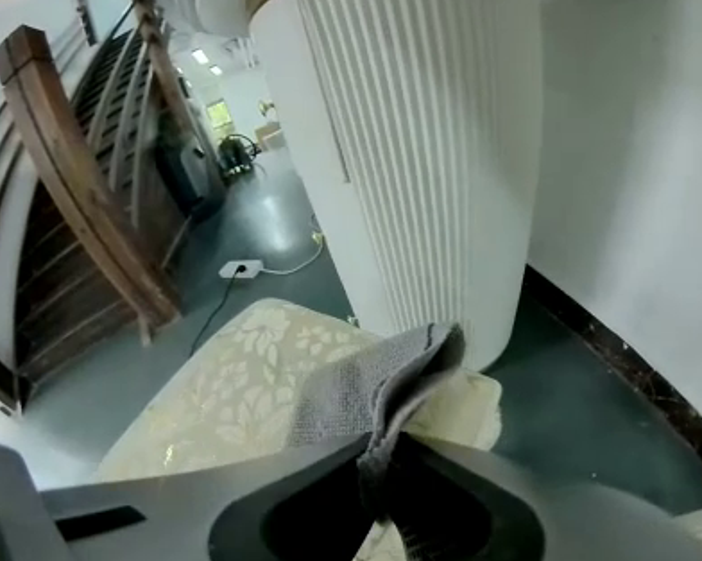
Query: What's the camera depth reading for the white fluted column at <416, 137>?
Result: ~25.2 cm
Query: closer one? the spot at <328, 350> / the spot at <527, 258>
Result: The spot at <328, 350>
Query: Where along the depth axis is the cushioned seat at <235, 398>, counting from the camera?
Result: ~18.0 cm
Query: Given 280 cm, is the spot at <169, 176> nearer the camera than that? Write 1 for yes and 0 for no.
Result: 1
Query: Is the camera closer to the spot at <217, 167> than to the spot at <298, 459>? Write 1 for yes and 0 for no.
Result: 0
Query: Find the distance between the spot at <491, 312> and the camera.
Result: ~43.8 cm
